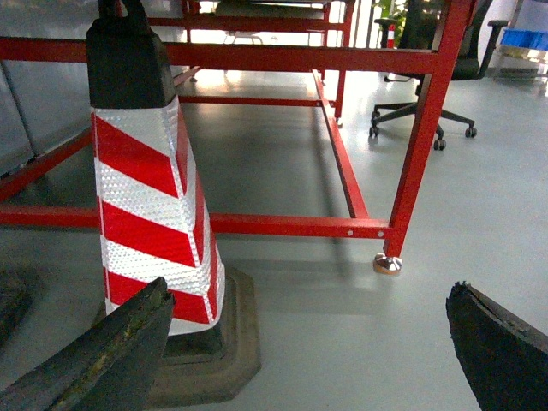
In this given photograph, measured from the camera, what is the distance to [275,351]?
2.392 feet

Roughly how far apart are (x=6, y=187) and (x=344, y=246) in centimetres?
107.6

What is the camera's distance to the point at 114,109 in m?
0.481

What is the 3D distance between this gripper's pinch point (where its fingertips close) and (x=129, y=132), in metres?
0.464

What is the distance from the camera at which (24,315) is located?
0.792 m

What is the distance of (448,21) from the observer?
2.021 feet

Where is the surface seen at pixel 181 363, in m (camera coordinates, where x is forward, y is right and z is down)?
(0.664, -0.191, 0.295)

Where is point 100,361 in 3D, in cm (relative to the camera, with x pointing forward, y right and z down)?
(6.9, -3.6, 3.0)

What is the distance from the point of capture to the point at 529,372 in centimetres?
7.0

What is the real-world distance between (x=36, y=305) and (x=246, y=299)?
50.8cm

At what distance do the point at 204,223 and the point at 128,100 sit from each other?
23.7cm

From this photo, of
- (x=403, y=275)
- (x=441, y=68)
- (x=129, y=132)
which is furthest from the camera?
(x=403, y=275)

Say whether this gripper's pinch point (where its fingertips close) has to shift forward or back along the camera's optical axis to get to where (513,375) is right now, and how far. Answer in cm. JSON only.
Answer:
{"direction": "back", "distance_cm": 2.8}

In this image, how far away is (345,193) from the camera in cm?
111.5

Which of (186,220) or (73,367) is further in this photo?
(186,220)

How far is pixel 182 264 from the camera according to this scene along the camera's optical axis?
55.2 centimetres

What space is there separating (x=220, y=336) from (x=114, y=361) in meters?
0.653

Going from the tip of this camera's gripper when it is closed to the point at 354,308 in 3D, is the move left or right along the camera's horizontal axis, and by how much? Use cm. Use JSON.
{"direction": "right", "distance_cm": 17.3}

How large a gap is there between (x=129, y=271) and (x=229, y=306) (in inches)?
10.54

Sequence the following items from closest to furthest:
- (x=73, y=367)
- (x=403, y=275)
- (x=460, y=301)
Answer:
(x=73, y=367)
(x=460, y=301)
(x=403, y=275)

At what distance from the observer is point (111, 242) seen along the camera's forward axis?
1.745ft

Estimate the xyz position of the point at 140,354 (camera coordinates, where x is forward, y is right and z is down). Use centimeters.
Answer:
(7.6, -3.1, 3.2)

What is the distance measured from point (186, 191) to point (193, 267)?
12.7 cm

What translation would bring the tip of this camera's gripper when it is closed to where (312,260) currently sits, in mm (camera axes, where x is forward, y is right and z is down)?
(900, 85, 120)

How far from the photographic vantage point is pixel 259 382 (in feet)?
2.197

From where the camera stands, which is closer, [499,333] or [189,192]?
[499,333]
